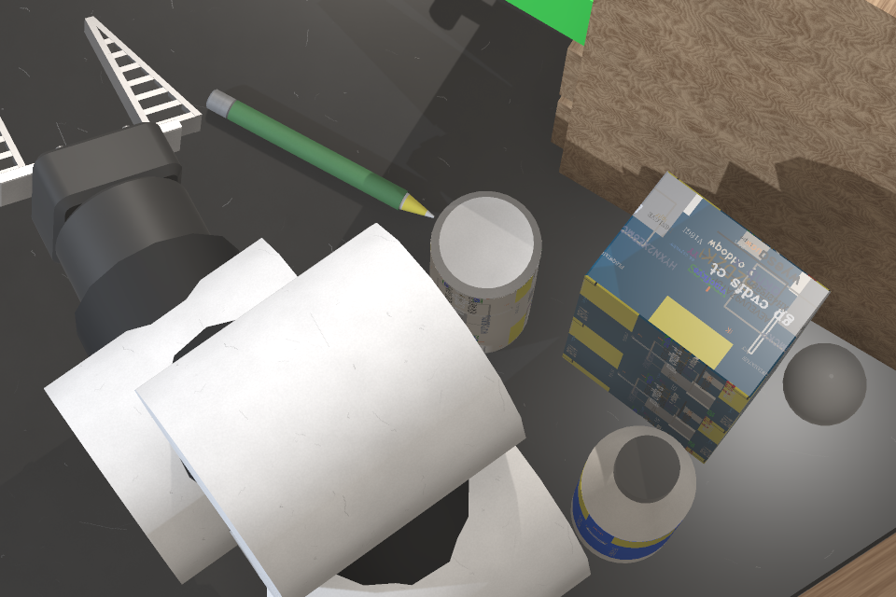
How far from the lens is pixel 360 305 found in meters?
0.970

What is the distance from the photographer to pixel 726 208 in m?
1.210

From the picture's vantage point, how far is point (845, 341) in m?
1.296

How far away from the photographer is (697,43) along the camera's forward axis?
1.034 meters

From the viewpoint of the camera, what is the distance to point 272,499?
95.3cm

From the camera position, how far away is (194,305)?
3.587 feet

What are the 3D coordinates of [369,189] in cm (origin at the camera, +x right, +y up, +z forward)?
(-4.2, 5.8, 130.2)

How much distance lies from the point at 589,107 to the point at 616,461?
0.576ft

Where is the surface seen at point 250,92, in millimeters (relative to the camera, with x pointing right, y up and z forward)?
(-106, 111, 1324)

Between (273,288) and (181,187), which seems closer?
(273,288)

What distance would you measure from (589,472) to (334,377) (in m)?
0.249

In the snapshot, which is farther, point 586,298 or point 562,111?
point 562,111

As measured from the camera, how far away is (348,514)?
968 millimetres

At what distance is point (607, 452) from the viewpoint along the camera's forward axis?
116.9 centimetres

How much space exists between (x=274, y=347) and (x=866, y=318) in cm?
39.0

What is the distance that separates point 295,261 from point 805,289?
12.08 inches

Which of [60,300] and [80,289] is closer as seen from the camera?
[80,289]
